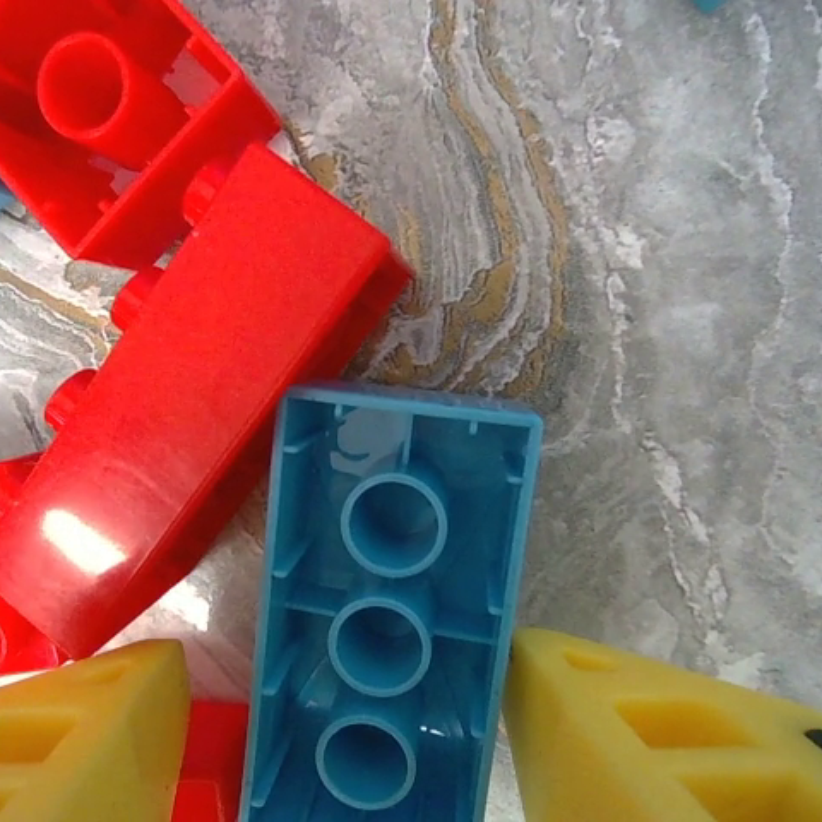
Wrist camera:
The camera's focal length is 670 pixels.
[request] To reach the upturned blue brick at 396,600, which way would the red brick at 197,427 need to slide across the image, right or left? Format: JSON
[reply] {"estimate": "right"}
[request] Which vertical image direction should the gripper follow to keep its distance from the red brick at 197,427? Format: JSON
[reply] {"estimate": "down"}
[request] On screen, is the upturned blue brick at 396,600 positioned down or up compared with the red brick at 197,427? Format: JSON
[reply] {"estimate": "down"}
